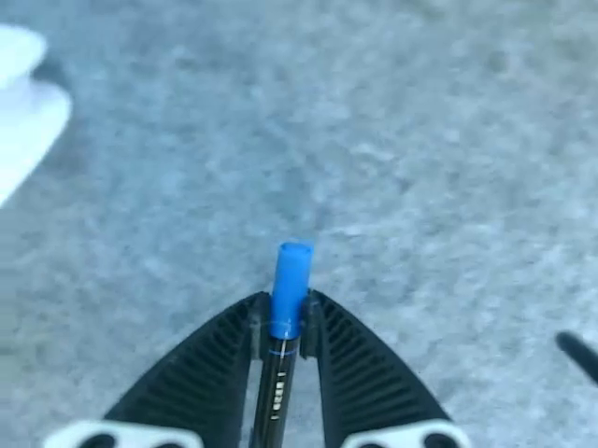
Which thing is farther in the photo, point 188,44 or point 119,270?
point 119,270

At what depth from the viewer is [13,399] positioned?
0.16m

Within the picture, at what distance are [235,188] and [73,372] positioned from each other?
9.7 cm

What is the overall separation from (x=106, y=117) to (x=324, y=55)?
68mm

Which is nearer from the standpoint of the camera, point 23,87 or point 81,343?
point 23,87

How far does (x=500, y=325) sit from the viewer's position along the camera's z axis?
5.67 inches

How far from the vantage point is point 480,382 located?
151 millimetres

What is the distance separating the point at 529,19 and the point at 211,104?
3.58 inches

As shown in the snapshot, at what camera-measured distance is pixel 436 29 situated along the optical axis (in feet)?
0.38

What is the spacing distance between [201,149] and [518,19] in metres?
0.10

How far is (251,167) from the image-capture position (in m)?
0.13

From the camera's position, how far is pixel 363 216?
0.13m

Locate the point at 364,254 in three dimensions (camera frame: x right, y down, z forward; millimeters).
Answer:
(18, 10, 138)

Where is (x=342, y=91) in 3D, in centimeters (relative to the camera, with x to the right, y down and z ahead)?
(0.9, -3.8, 12.2)

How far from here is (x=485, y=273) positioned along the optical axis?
0.14m

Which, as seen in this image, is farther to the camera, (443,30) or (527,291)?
(527,291)

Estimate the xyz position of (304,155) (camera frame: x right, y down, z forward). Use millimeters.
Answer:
(-2, -21, 128)

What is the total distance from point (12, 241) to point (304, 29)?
0.385 ft

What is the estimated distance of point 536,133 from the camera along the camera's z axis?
0.12 meters

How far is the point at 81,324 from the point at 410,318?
11.6 cm

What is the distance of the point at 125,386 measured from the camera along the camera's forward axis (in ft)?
0.52
